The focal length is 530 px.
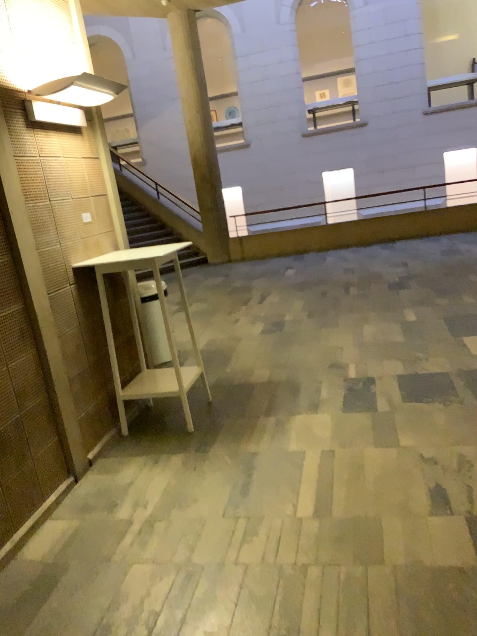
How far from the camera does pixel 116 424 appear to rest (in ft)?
11.5

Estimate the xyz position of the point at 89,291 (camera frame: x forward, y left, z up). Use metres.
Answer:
(3.39, 0.95, 0.13)

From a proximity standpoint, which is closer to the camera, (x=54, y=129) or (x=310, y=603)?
(x=310, y=603)

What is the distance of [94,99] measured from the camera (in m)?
3.11

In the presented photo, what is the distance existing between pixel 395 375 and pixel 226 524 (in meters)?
1.90

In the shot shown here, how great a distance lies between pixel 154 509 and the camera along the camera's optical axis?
266 cm

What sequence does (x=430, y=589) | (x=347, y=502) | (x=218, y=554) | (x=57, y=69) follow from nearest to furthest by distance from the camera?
(x=430, y=589), (x=218, y=554), (x=347, y=502), (x=57, y=69)

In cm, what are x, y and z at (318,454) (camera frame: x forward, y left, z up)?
(291, -44, -79)

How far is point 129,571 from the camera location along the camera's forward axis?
2.23m

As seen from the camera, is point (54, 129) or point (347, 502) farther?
point (54, 129)

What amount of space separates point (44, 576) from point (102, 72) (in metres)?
3.29

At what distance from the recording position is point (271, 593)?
1993mm

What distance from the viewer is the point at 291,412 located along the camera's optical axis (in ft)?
11.5

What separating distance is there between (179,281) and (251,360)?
1207 millimetres

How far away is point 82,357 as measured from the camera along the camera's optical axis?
10.7 feet

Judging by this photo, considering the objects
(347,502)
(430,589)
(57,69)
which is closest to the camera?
(430,589)

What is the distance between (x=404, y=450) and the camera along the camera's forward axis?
282 cm

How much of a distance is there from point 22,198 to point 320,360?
2.62 m

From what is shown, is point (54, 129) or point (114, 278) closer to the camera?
point (54, 129)

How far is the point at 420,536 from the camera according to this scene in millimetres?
2158

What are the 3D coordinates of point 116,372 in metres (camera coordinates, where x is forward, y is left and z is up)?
(3.54, 0.81, -0.41)

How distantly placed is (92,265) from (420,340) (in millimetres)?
2760

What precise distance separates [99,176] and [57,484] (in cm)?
205
